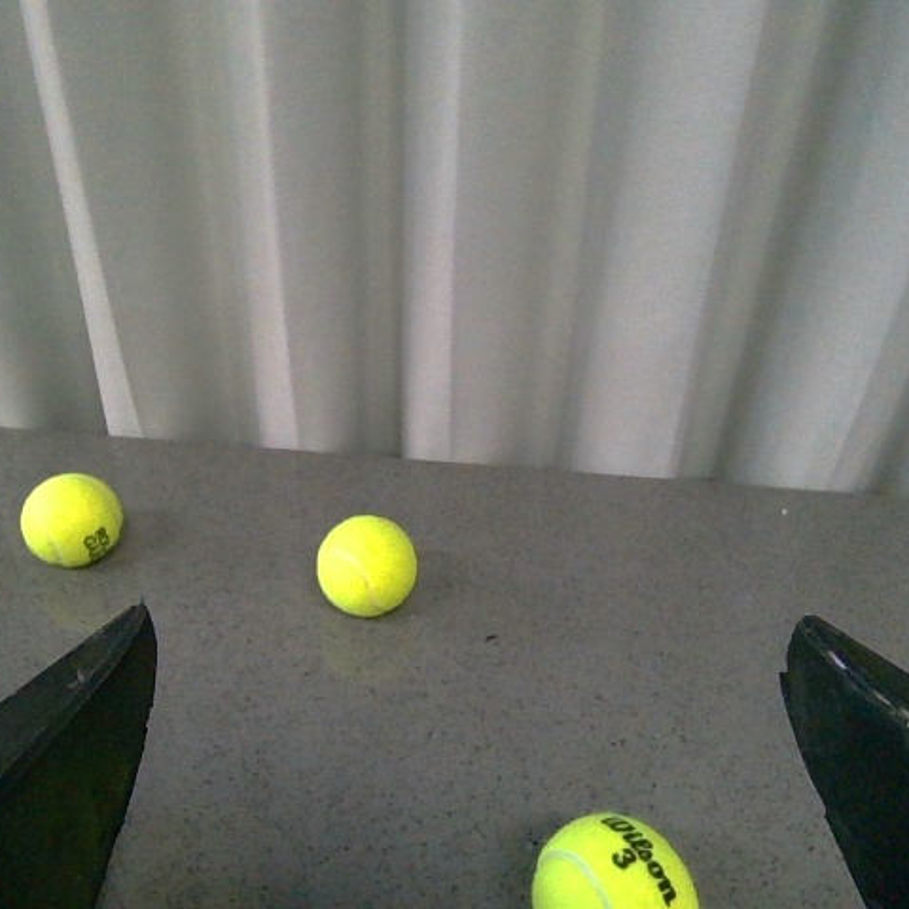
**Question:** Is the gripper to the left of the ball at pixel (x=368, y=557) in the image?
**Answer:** No.

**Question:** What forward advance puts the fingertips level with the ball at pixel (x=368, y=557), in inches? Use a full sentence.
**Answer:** Along the tool axis, the ball at pixel (x=368, y=557) sits beyond the tool tip by 12.9 in.

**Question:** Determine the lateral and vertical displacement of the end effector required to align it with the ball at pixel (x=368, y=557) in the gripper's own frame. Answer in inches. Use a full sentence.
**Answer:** The alignment correction needed for the ball at pixel (x=368, y=557) in the gripper's frame is 1.1 in left and 9.3 in down.

